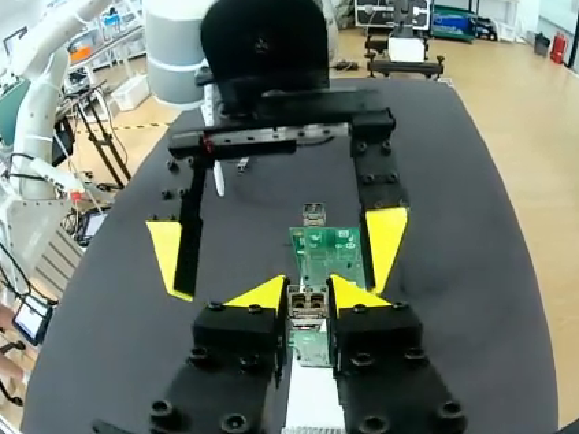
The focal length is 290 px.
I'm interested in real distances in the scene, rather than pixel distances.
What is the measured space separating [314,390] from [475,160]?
1.401ft

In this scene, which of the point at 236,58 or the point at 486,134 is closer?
the point at 236,58

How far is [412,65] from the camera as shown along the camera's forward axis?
182.2 centimetres

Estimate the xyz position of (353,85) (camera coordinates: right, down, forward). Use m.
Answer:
(0.151, -0.311, 0.625)

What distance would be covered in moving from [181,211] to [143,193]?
408 mm

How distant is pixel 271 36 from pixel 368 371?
0.477ft

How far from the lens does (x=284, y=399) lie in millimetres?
253

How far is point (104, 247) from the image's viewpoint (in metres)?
0.414

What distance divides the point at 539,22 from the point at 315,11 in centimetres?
526.0

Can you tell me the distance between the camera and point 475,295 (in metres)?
0.280

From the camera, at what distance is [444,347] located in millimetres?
254

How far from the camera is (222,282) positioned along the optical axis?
0.353 meters

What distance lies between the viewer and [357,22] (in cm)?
258.9

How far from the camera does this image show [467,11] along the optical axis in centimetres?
245.7

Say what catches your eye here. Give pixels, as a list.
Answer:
- optical module (307, 316)

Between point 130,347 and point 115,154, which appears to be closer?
point 130,347

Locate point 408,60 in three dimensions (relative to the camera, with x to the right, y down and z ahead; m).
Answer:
(0.939, -1.225, 1.910)

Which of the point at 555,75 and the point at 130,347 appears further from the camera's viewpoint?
the point at 555,75
